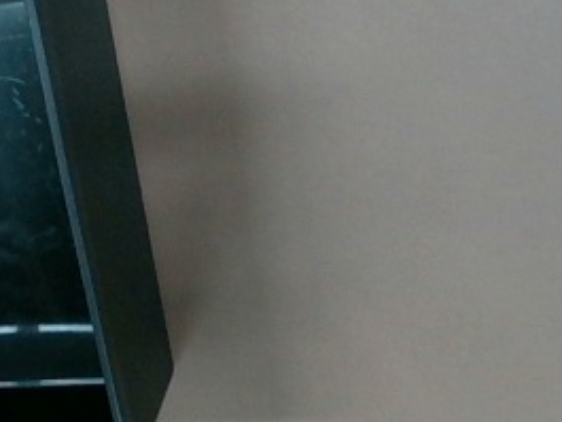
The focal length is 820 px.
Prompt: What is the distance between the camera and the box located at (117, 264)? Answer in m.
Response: around 0.358 meters

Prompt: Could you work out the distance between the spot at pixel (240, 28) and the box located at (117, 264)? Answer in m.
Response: around 0.123 meters

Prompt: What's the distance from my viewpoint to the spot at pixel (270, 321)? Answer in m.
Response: around 0.429 meters

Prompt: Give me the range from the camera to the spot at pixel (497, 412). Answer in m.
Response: around 0.424 meters

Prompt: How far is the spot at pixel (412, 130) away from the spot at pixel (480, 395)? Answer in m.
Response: around 0.143 meters

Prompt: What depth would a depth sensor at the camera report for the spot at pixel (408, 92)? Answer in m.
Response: around 0.382 meters

